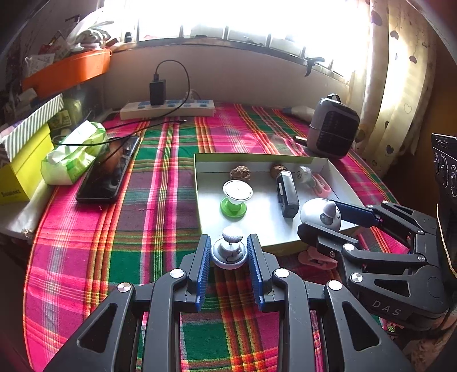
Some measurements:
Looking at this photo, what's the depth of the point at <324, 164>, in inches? Along the camera's viewing axis, the point at <324, 164> is 11.5 inches out.
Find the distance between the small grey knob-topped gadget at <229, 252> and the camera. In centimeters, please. The distance between the lens and the small grey knob-topped gadget at <229, 252> is 10.7 centimeters.
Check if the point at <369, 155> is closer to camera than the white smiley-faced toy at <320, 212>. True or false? False
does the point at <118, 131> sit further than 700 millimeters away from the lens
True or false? False
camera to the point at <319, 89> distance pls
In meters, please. The depth of the point at <319, 89> is 0.522 meters.
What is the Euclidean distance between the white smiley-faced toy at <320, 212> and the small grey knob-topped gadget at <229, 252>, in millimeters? In the real scene, the white smiley-faced toy at <320, 212> and the small grey knob-topped gadget at <229, 252> are separated by 85 millimeters, point to point.
